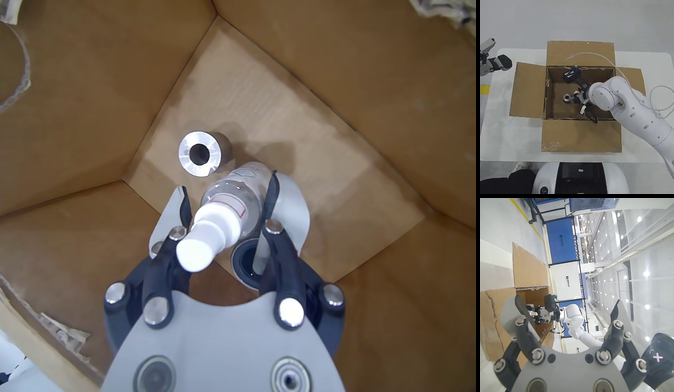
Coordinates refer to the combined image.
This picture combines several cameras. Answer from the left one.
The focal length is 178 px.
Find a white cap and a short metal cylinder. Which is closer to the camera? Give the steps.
White cap: at (202, 247), depth ≈ 7.4 cm
Short metal cylinder: at (199, 154), depth ≈ 15.5 cm
Depths: 7.4 < 15.5
Closer: white cap
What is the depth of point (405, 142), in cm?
10.7
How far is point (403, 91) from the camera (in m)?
0.074
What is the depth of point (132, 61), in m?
0.127
